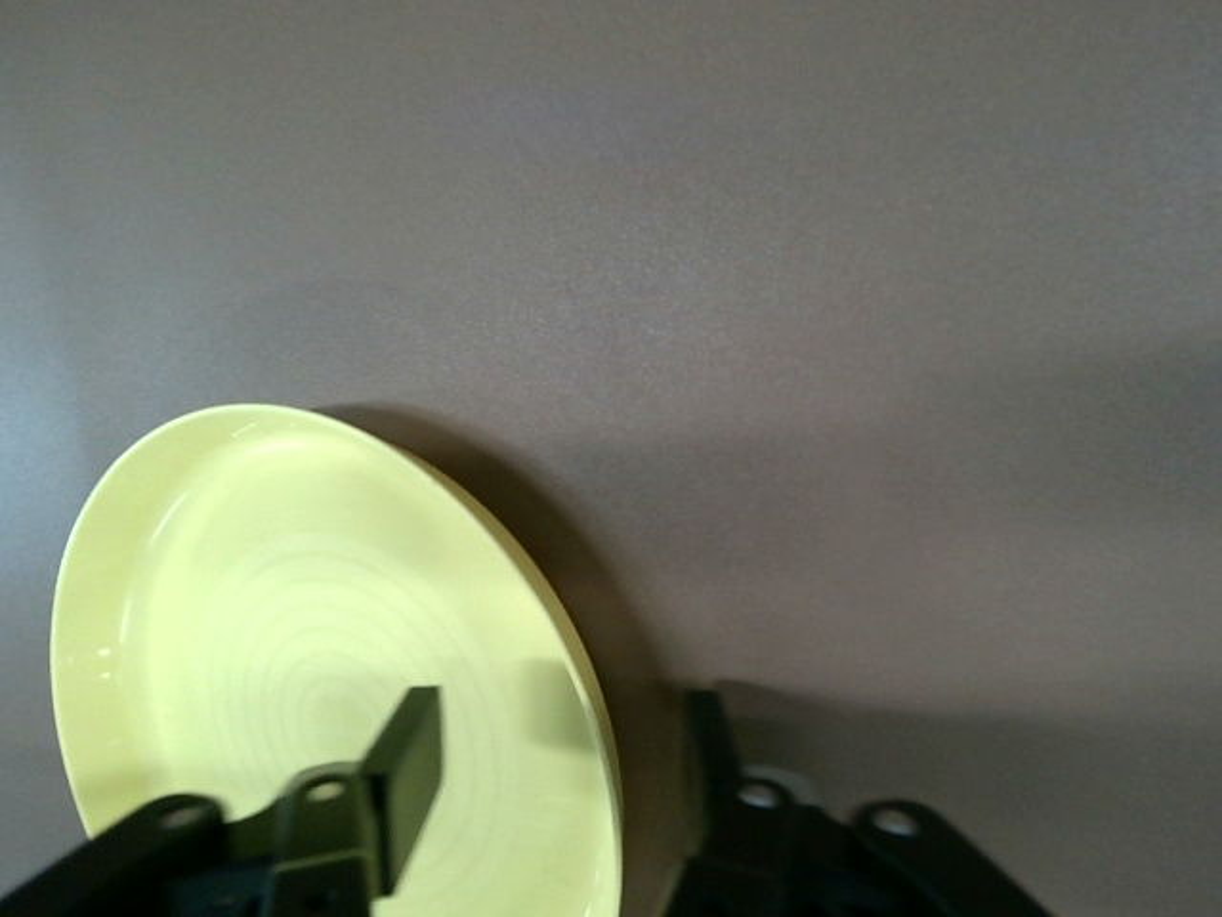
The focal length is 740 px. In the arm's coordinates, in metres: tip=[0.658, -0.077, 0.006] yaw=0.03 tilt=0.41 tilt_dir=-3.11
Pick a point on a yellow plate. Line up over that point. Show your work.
Yellow plate: at (287, 631)
Going straight down, the gripper lands at: (567, 730)
Gap right in the picture ≈ -0.082 m
Gap up in the picture ≈ 0.013 m
Picture right, in the arm's axes = (cos(yaw), sin(yaw)) = (cos(0.03), sin(0.03)) = (1.000, 0.030)
Picture up, in the arm's axes = (-sin(yaw), cos(yaw)) = (-0.030, 1.000)
Move = gap right × picture right + gap up × picture up = -0.082 × (1.000, 0.030) + 0.013 × (-0.030, 1.000) = (-0.082, 0.011) m
Target = tip + move = (0.658, -0.077) + (-0.082, 0.011) = (0.576, -0.066) m
Distance to move = √((-0.082)² + 0.011²) = 0.083 m
Lined up before the move (within 0.02 m)? 0.083 ≥ 0.02, so no
